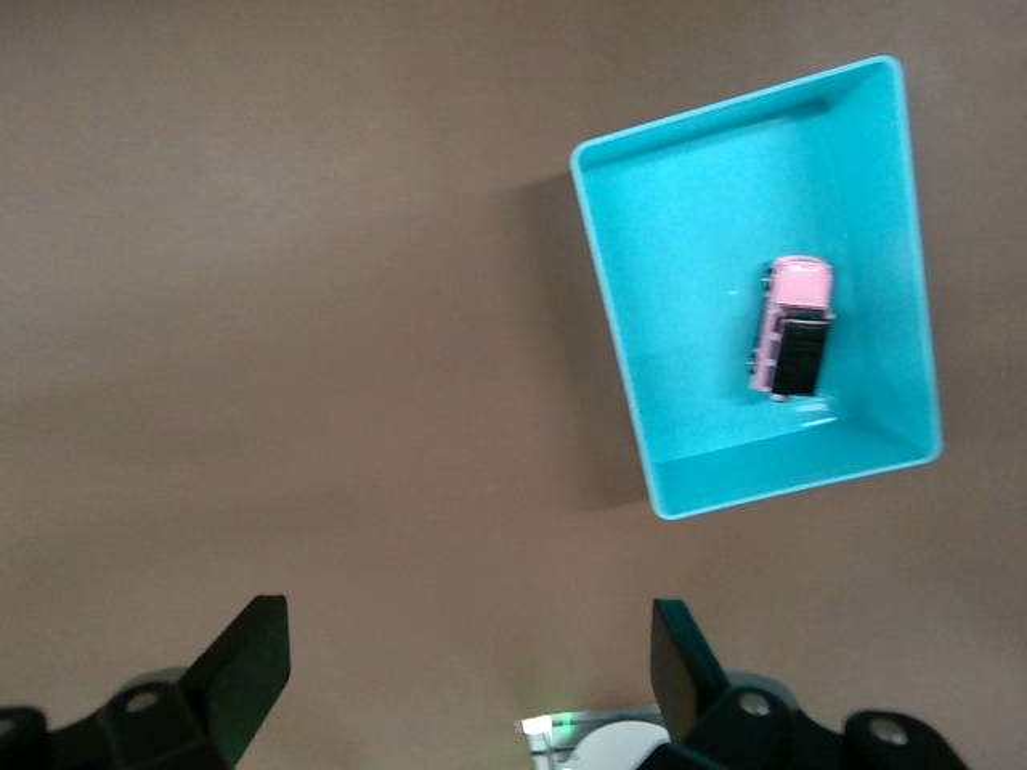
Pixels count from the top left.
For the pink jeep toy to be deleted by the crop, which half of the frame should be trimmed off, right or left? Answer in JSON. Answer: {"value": "right"}
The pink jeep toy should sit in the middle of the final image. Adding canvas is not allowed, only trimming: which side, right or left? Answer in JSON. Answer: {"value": "left"}
